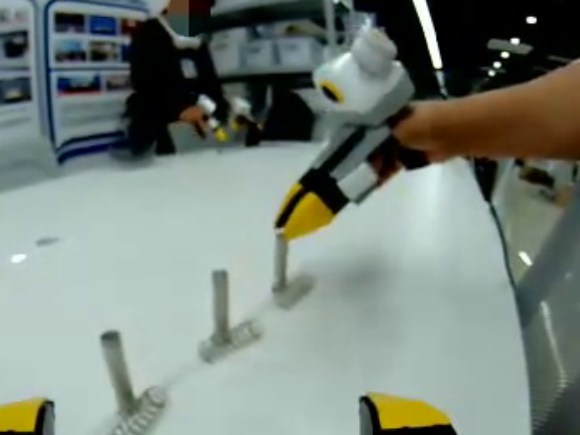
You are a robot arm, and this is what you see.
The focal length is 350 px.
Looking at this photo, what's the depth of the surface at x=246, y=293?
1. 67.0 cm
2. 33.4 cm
2
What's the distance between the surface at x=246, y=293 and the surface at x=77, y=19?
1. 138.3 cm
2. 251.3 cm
2
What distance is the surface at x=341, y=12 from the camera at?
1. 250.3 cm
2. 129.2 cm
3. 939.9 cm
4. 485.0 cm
1
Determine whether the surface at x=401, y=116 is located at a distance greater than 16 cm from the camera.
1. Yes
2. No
1
